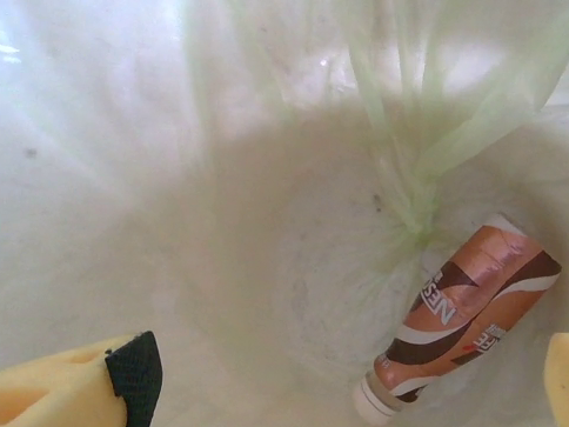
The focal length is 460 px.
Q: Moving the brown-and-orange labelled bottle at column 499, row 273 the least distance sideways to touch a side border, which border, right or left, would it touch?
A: right
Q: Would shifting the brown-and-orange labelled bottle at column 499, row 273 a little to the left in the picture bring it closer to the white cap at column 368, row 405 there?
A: yes
